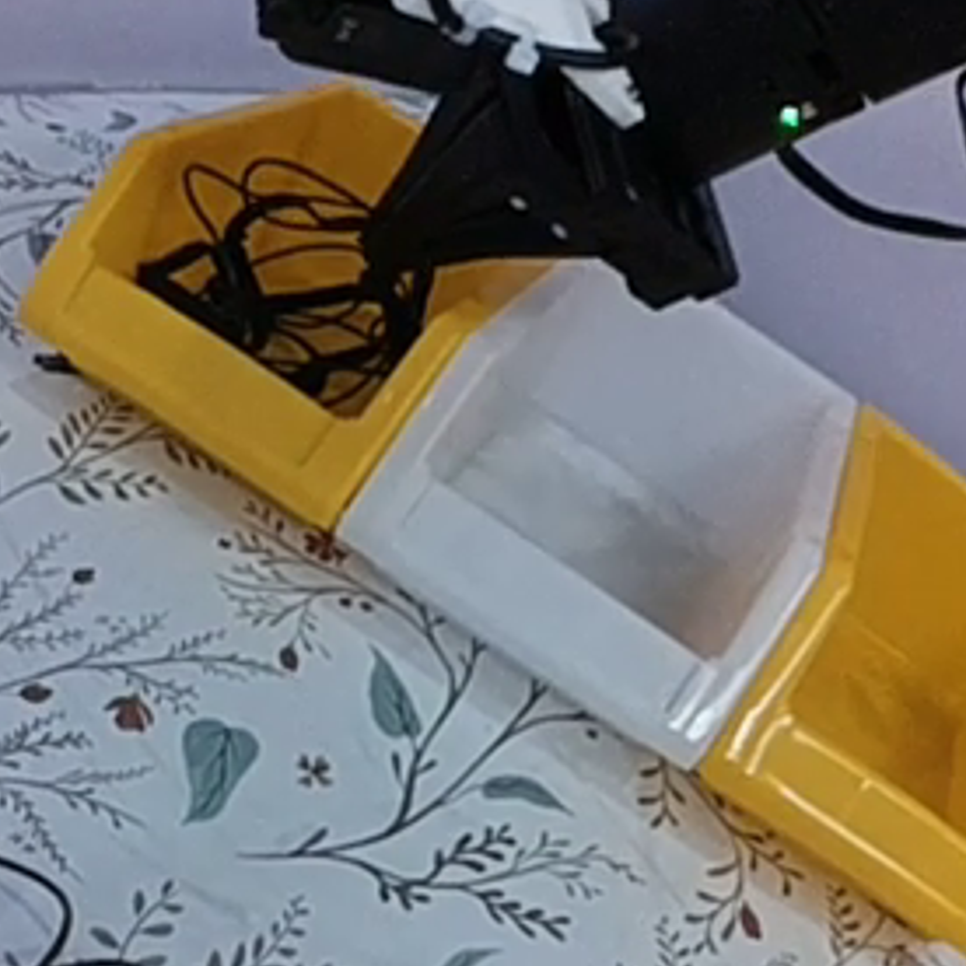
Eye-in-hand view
Question: Versus the white bin at 610,491, is the yellow bin at 918,736 further right or further left in the image?
Answer: right

Question: To land on the white bin at 610,491, should the yellow bin at 918,736 move up or down on screen?
Answer: up

Question: From this view, does the white bin at 610,491 appear wider than 0.06 m? Yes or no?
Answer: yes

